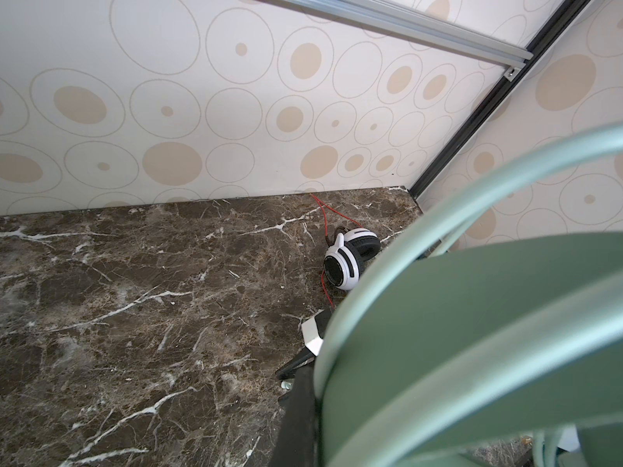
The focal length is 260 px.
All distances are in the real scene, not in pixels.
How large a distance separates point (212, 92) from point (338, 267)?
382 mm

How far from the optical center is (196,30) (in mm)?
374

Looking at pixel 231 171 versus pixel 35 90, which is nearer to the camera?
pixel 35 90

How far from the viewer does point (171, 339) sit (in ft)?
1.495

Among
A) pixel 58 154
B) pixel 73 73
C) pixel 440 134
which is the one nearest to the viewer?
pixel 73 73

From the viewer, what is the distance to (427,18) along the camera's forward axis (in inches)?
17.29

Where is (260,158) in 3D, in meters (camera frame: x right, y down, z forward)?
(-0.116, -0.160, 0.604)

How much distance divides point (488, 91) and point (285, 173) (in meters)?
0.578

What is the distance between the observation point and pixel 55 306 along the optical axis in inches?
17.06

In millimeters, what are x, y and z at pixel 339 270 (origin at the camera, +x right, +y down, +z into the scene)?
(60, 73, 553)

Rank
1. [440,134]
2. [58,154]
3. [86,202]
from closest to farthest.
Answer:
1. [58,154]
2. [86,202]
3. [440,134]

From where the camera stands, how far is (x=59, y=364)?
39.8 centimetres

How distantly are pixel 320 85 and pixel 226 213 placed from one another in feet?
1.096

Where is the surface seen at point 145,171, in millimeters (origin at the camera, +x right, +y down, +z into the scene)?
(-323, -113, 523)

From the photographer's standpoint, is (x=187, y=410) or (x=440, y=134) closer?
(x=187, y=410)

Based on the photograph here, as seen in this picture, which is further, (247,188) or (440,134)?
(440,134)

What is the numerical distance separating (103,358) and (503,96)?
0.999 m

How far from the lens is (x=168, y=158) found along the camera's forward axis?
0.522 metres

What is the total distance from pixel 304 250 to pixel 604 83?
70.6 cm

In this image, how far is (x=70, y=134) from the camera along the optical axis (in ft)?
1.396

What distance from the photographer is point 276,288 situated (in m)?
0.562

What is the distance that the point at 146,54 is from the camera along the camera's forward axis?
37.7cm

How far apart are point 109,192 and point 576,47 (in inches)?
39.90
